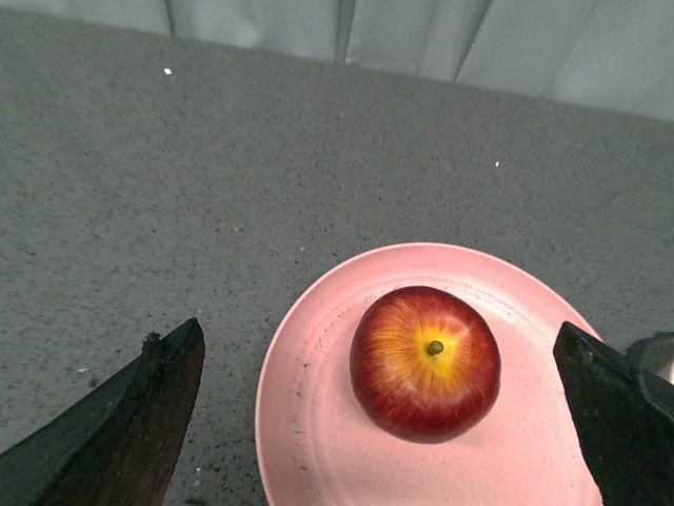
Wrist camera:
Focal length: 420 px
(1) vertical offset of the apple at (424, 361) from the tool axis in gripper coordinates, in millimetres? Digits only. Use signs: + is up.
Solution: -75
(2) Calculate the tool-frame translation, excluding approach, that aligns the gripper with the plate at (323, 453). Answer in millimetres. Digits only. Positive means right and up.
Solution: -17, -145
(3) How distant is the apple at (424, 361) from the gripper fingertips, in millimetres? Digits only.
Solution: 107
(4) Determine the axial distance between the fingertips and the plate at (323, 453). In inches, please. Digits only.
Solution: 2.8
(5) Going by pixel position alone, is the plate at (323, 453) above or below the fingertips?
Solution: below
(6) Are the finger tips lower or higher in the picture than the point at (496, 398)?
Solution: higher
